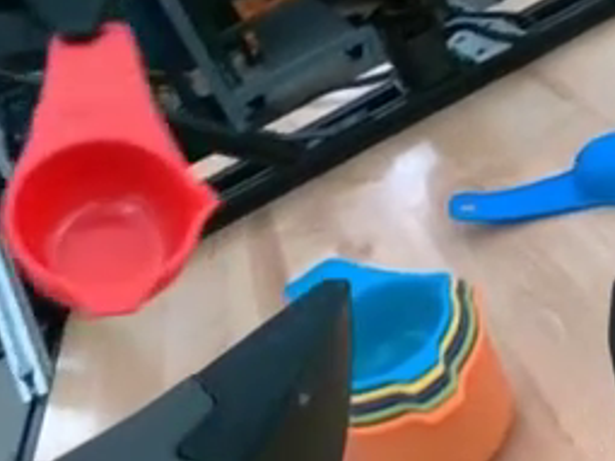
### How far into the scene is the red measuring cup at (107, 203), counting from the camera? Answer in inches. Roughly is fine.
10

